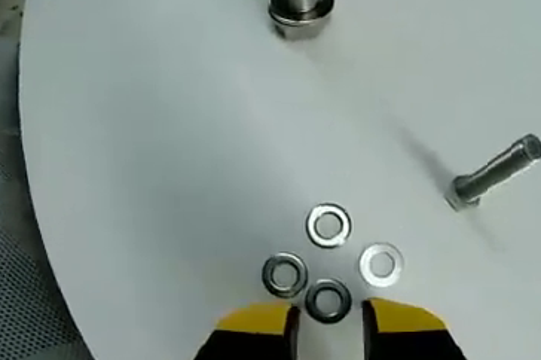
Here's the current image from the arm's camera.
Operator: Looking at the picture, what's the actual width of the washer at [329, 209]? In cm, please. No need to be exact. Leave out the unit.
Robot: 2
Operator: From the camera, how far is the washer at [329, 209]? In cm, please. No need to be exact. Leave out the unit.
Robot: 14
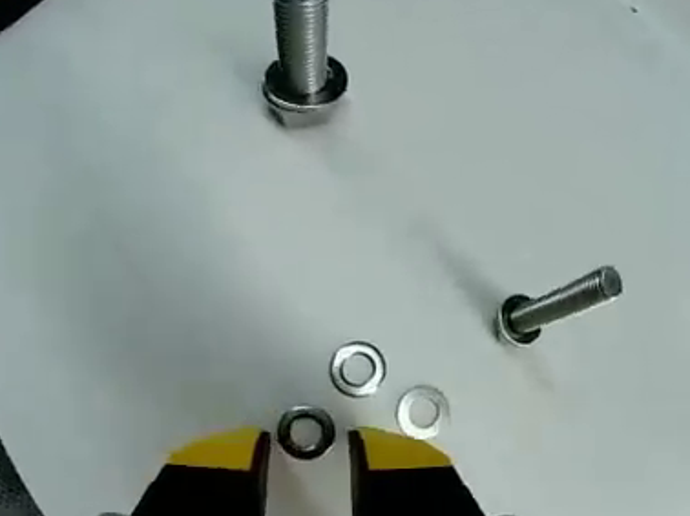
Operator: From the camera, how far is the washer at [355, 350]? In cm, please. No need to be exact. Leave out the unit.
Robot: 13
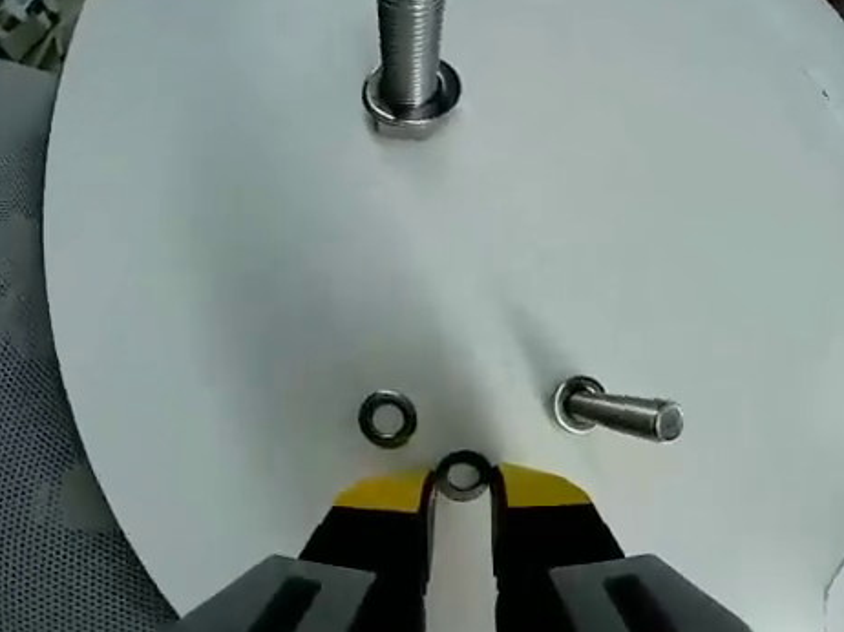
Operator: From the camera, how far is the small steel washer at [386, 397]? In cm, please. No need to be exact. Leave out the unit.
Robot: 12
